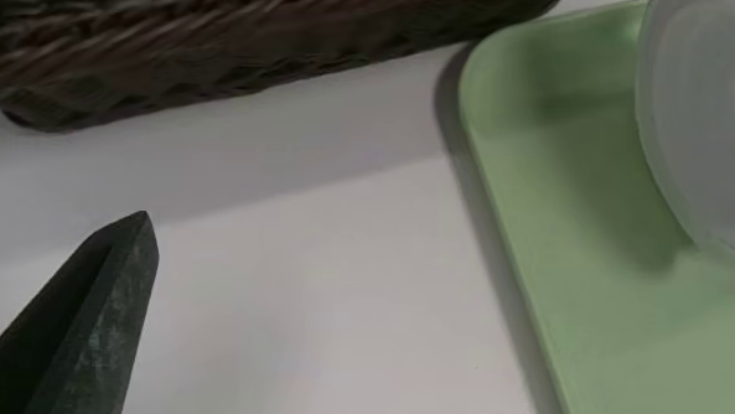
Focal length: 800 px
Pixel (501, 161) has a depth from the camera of 0.324m.
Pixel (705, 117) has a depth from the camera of 0.277m.
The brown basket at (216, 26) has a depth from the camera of 0.233m.
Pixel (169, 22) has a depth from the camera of 0.232m.
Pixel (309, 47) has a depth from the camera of 0.305m.
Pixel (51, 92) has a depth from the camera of 0.279m.
